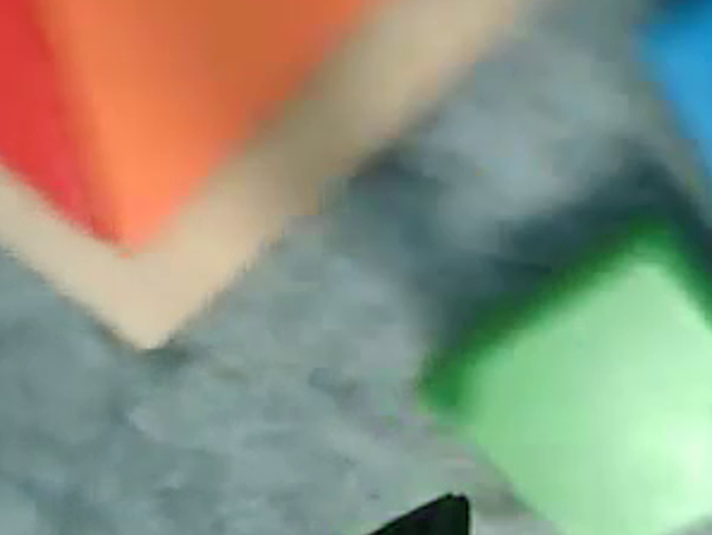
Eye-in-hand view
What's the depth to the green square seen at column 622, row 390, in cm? 11.8
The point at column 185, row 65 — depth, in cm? 11.1
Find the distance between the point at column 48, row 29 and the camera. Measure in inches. 4.4
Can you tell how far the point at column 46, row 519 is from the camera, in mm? 169
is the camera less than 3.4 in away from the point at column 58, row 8 Nope
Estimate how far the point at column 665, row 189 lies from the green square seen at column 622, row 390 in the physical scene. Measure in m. 0.023
